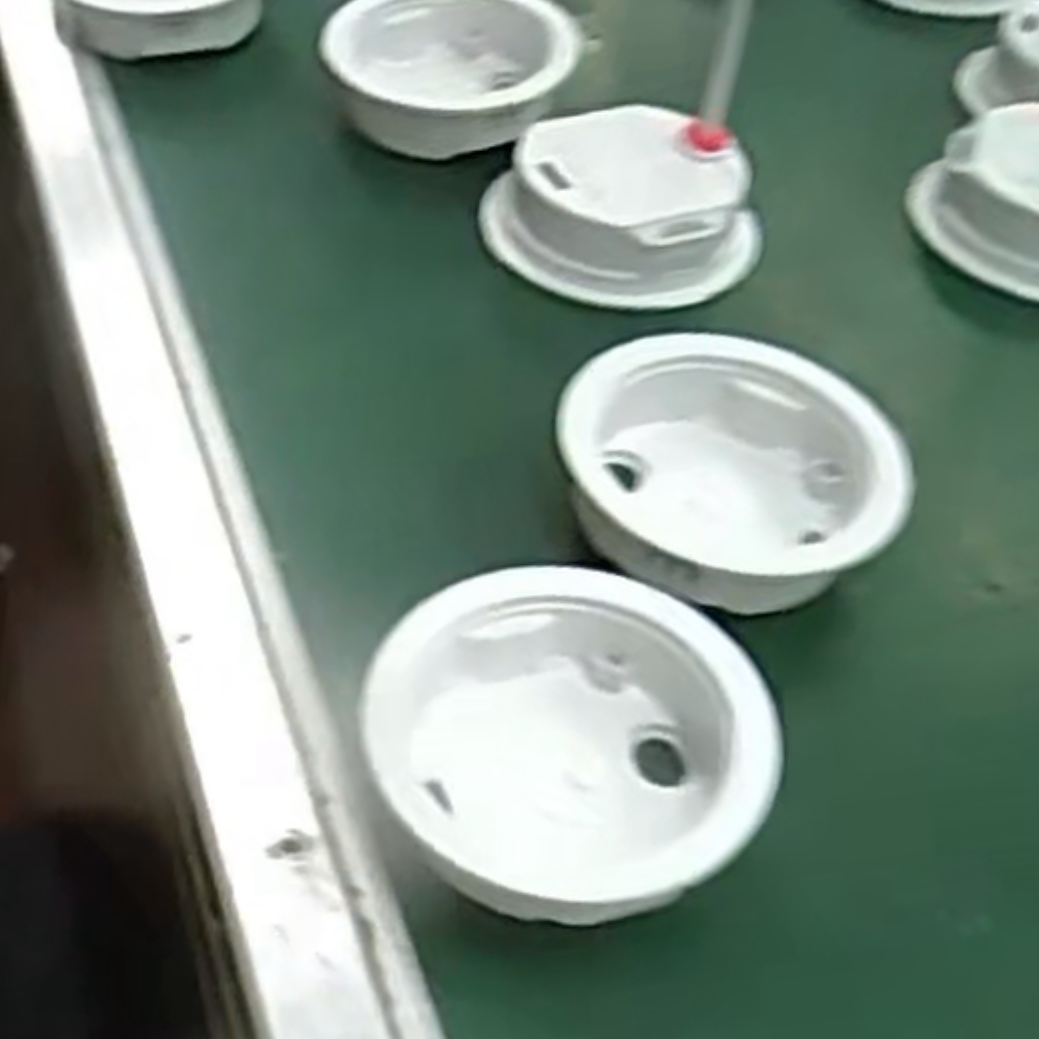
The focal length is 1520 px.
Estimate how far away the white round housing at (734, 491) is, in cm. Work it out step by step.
Edges: (558, 464), (913, 466)
True span ≈ 7.8 cm
Span in the image = √((913 − 558)² + (466 − 464)²) = 355 px
Depth = focal length × true span ÷ span in the image = 1520 × 7.8 ÷ 355 = 33.4 cm
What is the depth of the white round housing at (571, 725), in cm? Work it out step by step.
Edges: (360, 746), (784, 746)
True span ≈ 7.8 cm
Span in the image = 784 − 360 = 424 px
Depth = focal length × true span ÷ span in the image = 1520 × 7.8 ÷ 424 = 28.0 cm
